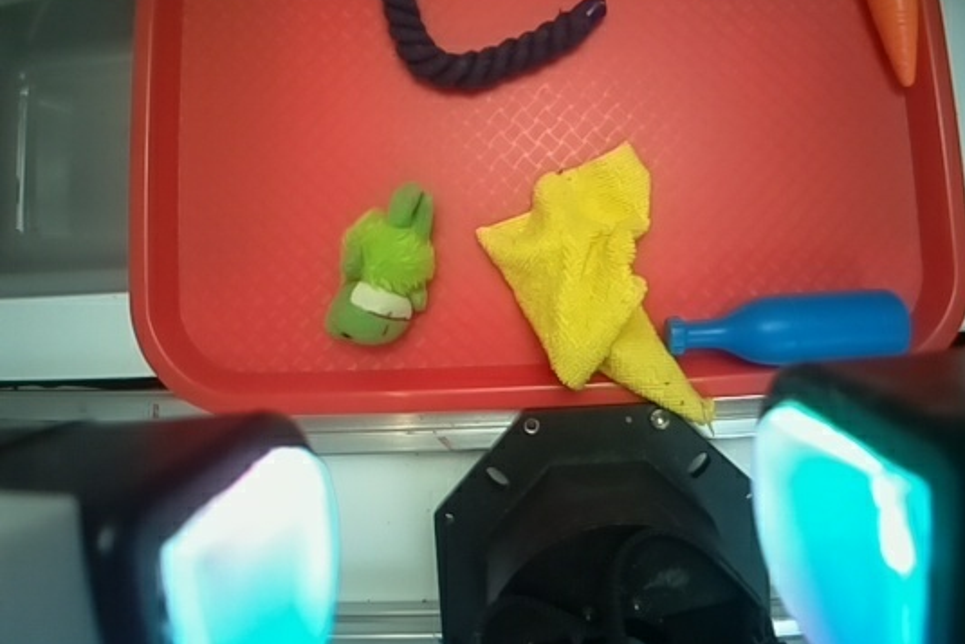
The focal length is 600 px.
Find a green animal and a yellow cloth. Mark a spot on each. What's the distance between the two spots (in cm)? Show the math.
Green animal: at (383, 271), depth ≈ 26.4 cm
Yellow cloth: at (588, 260), depth ≈ 25.8 cm
Difference across the image ≈ 9.1 cm
Depth difference = 26.4 - 25.8 = 0.6 cm
Straight-line distance = √(difference across the image² + depth difference²) = √(9.1² + 0.6²) = 9.1 cm
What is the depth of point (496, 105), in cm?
30.2
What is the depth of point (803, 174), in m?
0.301
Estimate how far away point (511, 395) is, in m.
0.271
